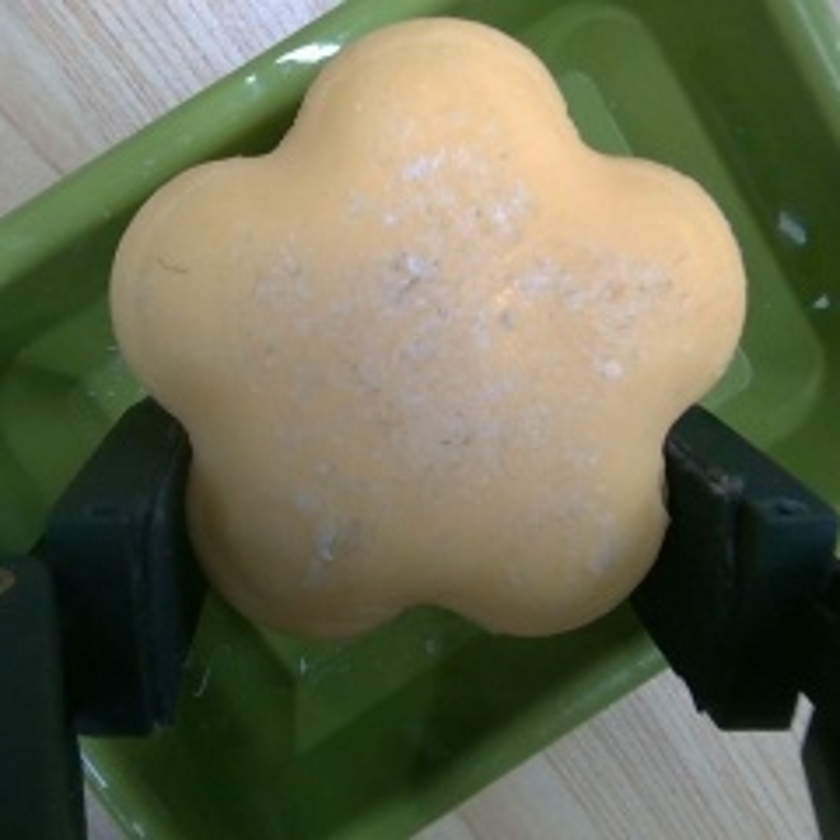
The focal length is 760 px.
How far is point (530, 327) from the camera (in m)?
0.070
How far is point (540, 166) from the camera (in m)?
0.068
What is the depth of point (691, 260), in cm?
7.1
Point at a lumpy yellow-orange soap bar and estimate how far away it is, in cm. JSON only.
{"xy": [425, 299], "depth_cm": 6.8}
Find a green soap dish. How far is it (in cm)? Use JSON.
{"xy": [334, 740], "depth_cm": 11.2}
